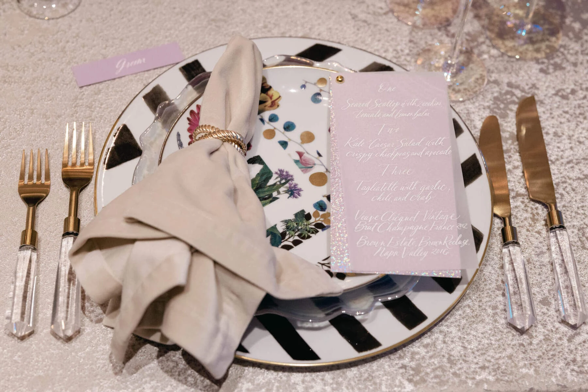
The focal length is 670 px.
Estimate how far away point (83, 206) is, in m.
0.568
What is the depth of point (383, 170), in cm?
54.1
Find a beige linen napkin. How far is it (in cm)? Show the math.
Position in the image: (194, 238)
Endpoints: (161, 341), (251, 43)
Size in pixels = sqrt((251 - 161)**2 + (341 - 43)**2) = 311 px
Real size ~ 21.8 cm
Distance = focal length * real size / size in pixels = 670 * 21.8 / 311 = 47.0 cm
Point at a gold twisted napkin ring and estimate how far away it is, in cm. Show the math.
Position in the image: (220, 136)
Endpoints: (194, 129), (246, 144)
Size in pixels = sqrt((246 - 194)**2 + (144 - 129)**2) = 54 px
Real size ~ 4.3 cm
Distance = focal length * real size / size in pixels = 670 * 4.3 / 54 = 53.4 cm
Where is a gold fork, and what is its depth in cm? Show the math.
Position in the image: (70, 231)
Endpoints: (63, 339), (83, 124)
Size in pixels = sqrt((83 - 63)**2 + (339 - 124)**2) = 216 px
Real size ~ 16.7 cm
Distance = focal length * real size / size in pixels = 670 * 16.7 / 216 = 51.8 cm
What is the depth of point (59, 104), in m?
0.635
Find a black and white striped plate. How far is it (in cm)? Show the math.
Position in the image: (341, 328)
Endpoints: (147, 87), (432, 325)
Size in pixels = sqrt((432 - 147)**2 + (325 - 87)**2) = 371 px
Real size ~ 28.9 cm
Distance = focal length * real size / size in pixels = 670 * 28.9 / 371 = 52.2 cm
